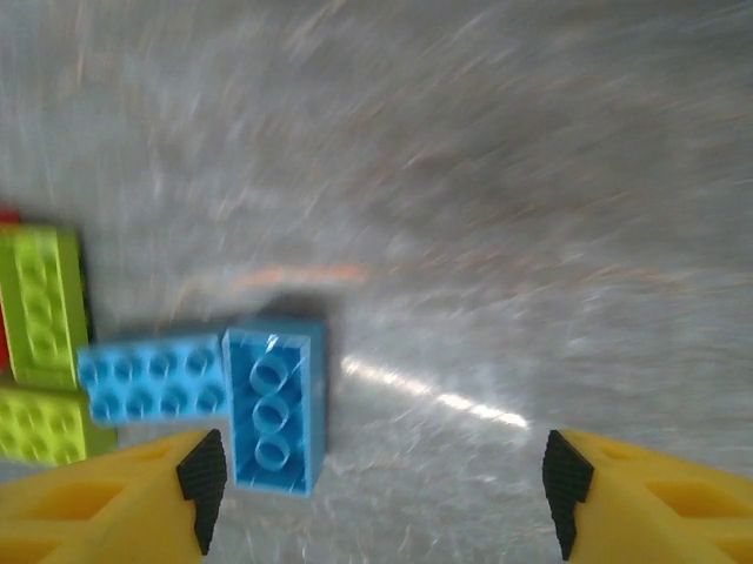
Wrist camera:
Q: To reach the lime green lego near <40, 273>, does the blue brick near <273, 357> need to go left or right, judging by the image?
A: left
Q: After the gripper moves 20 cm in its pointing direction, are the fingertips beyond the point level with the blue brick near <273, 357>? Return a boolean.
A: true
Q: fingertips past the lime green lego near <40, 273> after moving the gripper 20 cm forward? Return a boolean.
A: true
